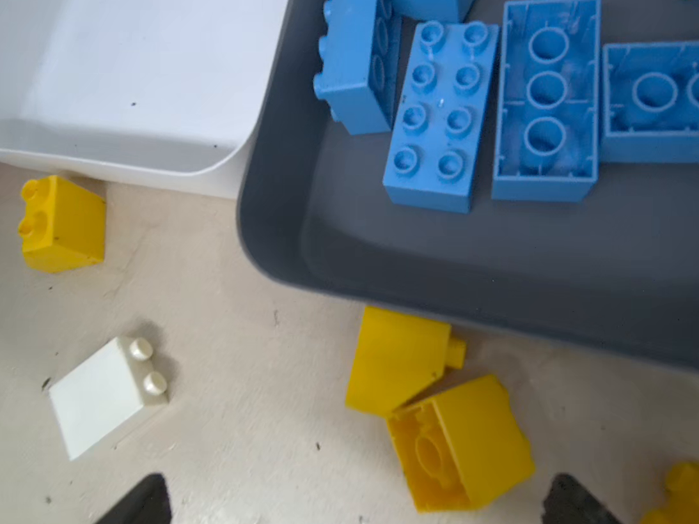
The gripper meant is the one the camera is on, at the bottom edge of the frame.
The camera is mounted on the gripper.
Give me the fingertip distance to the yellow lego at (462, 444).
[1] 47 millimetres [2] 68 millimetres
[1]
